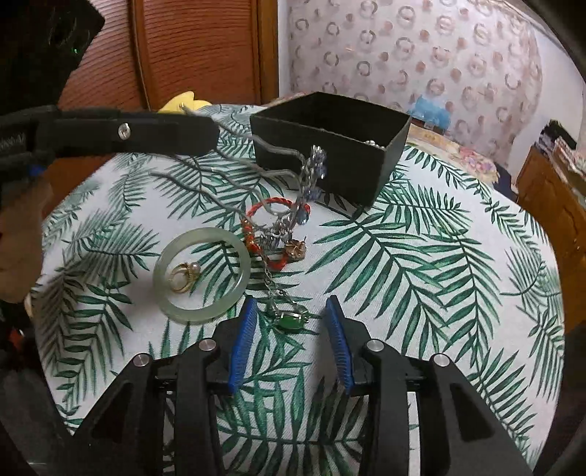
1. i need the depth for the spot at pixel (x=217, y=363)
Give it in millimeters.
Somewhere near 66 millimeters.
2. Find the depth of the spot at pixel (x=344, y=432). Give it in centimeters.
Its depth is about 8.4 centimeters.
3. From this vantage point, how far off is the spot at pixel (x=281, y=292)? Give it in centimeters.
Estimated at 13.7 centimeters.
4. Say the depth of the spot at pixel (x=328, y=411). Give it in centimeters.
9.2 centimeters or so.
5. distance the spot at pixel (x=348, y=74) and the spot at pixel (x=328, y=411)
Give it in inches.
87.6 inches
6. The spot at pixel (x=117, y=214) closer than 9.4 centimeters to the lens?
No
